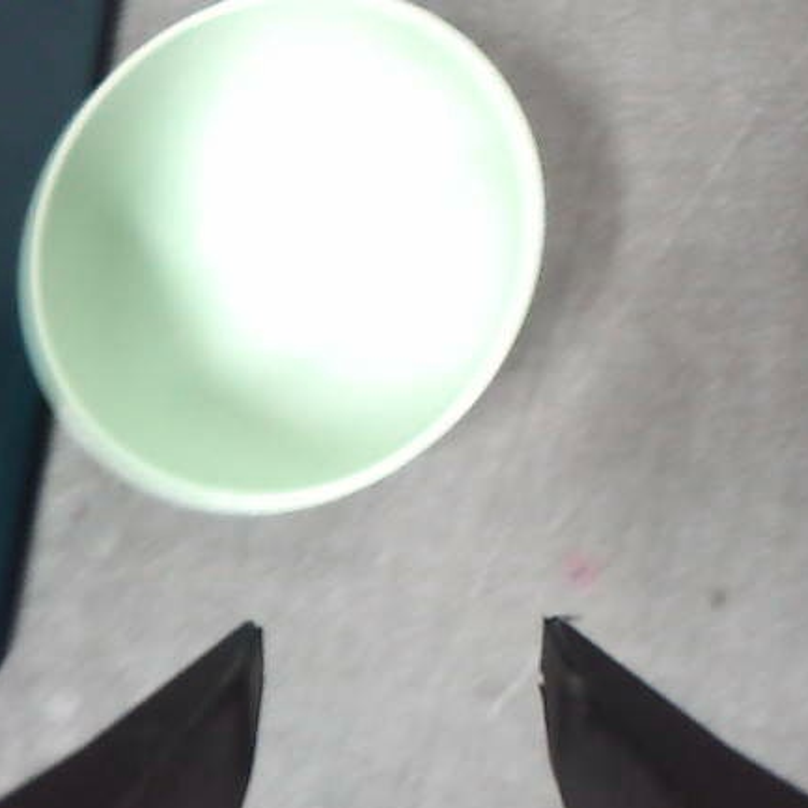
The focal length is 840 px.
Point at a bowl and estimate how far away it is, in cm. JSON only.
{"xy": [284, 234], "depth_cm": 27.6}
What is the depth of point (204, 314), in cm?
27.5
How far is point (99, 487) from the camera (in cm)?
27.3
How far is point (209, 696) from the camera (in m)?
0.099
